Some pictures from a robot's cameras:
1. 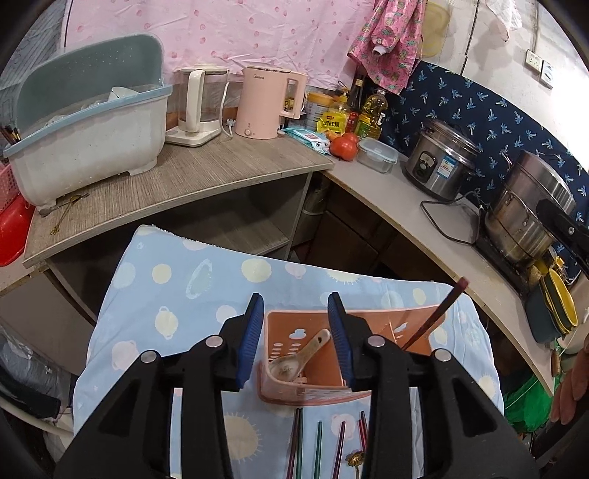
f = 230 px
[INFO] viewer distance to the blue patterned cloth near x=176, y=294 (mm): 296
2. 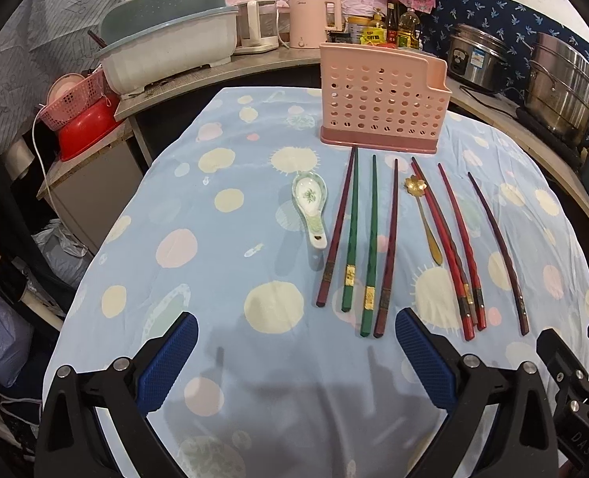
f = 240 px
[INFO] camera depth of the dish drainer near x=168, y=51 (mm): 423
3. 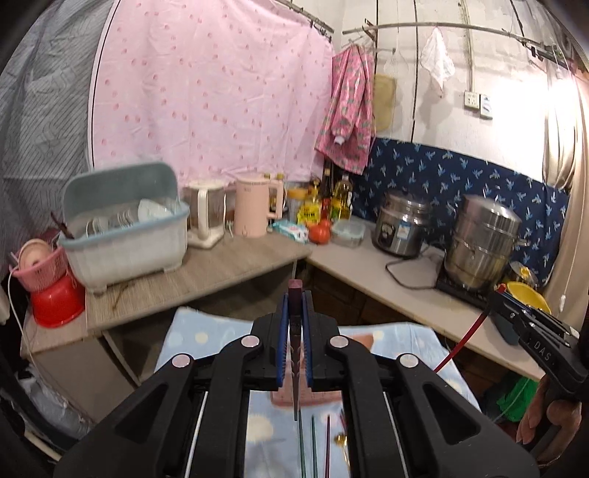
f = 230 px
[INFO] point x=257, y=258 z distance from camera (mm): 777
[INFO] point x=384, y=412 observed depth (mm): 41
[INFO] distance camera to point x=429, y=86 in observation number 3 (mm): 900
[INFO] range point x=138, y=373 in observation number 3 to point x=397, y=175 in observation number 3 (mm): 1516
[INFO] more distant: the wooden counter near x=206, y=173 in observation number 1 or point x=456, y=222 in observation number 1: point x=456, y=222 in observation number 1
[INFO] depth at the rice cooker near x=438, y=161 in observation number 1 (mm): 628
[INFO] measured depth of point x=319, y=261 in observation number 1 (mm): 1006
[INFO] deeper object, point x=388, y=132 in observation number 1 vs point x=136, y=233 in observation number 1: point x=388, y=132 in observation number 1
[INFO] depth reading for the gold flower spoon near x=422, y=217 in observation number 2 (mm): 239
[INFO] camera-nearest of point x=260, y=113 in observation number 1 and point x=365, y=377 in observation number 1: point x=365, y=377 in observation number 1
